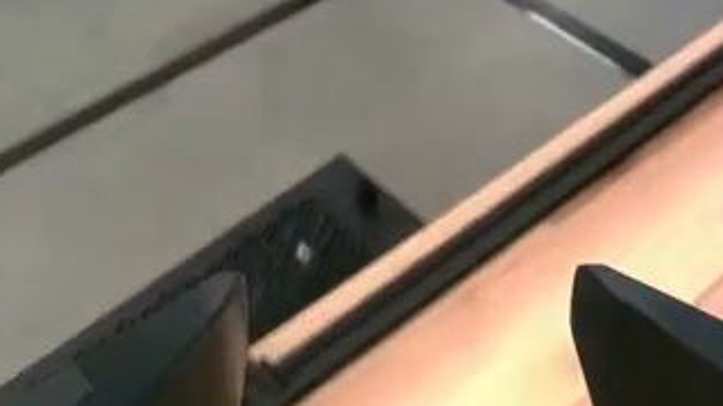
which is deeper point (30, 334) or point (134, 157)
Point (134, 157).
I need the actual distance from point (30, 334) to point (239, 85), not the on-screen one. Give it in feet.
2.6 ft.
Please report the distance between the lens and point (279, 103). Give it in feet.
6.1 ft.
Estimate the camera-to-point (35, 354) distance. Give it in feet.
4.8 ft.
